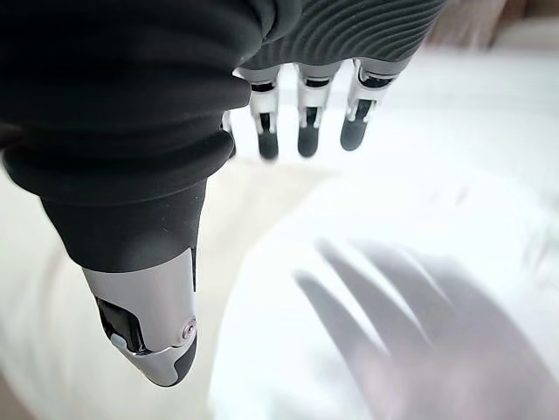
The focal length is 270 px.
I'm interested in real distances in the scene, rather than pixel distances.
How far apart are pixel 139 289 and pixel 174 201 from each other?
0.028 m

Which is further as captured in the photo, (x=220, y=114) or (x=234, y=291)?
(x=234, y=291)

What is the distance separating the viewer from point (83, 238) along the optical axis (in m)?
0.065

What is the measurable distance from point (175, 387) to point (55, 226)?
0.237m

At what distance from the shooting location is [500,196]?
0.337 metres

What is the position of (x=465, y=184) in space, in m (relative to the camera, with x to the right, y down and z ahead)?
(0.255, -0.050, 0.353)

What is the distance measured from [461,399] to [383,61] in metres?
0.267

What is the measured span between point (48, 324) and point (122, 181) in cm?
33.8

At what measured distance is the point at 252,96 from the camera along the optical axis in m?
0.143

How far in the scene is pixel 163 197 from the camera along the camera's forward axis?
6.2 centimetres

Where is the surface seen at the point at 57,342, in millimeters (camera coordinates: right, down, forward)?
(-216, 123, 285)

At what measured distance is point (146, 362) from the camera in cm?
9.1

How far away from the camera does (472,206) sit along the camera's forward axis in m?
0.331

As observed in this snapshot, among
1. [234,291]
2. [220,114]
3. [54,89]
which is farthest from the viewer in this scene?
[234,291]

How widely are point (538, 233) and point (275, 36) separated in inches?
15.22

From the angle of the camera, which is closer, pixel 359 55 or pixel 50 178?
pixel 50 178

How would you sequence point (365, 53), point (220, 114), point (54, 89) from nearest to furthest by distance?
1. point (54, 89)
2. point (220, 114)
3. point (365, 53)

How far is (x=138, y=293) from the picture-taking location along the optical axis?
0.076 m

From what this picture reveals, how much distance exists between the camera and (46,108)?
0.044 m

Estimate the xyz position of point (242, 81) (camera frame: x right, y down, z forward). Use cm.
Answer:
(-0.5, -3.2, 6.3)

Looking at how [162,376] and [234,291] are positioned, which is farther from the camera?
[234,291]

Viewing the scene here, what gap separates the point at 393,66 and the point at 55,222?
12.1 cm

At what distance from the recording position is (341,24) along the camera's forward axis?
0.077 m
